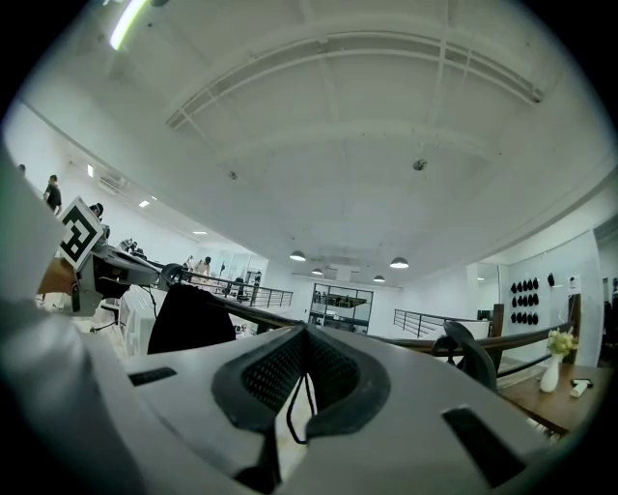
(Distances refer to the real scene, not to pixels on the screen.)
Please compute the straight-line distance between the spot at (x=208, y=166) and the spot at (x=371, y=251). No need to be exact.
The distance is about 5.4 meters.
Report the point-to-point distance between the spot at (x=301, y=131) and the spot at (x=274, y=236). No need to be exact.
I'd say 3.4 meters.
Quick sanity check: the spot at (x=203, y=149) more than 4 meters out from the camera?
no
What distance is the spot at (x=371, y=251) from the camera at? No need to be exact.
Around 5.2 meters.
